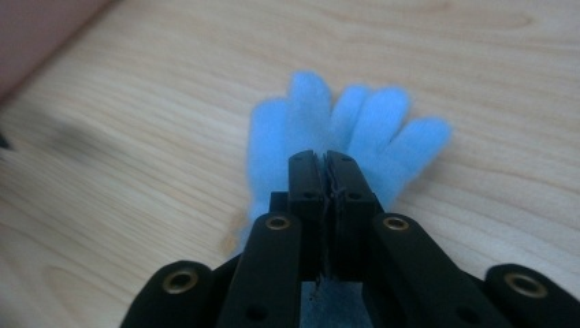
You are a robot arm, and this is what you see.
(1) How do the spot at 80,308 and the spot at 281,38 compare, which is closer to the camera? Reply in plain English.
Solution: From the camera's viewpoint, the closer of the spot at 80,308 and the spot at 281,38 is the spot at 80,308.
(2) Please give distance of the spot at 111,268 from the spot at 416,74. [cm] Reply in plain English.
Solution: distance from the spot at 111,268 to the spot at 416,74 is roughly 17.2 centimeters
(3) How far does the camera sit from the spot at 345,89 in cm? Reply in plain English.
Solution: Relative to the camera, the spot at 345,89 sits at a depth of 15.4 centimeters.
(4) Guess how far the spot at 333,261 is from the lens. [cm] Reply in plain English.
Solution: The camera sees the spot at 333,261 at a depth of 7.8 centimeters.
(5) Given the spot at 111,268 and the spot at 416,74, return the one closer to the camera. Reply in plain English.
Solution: Of the spot at 111,268 and the spot at 416,74, nearest the camera position is the spot at 111,268.
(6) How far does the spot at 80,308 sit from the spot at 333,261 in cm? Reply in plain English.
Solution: Straight-line distance, the spot at 333,261 to the spot at 80,308: 11.4 centimeters.
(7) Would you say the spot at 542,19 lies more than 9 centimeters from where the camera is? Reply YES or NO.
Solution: YES
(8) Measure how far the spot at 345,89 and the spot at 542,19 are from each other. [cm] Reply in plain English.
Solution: The real-world distance between the spot at 345,89 and the spot at 542,19 is approximately 11.1 centimeters.
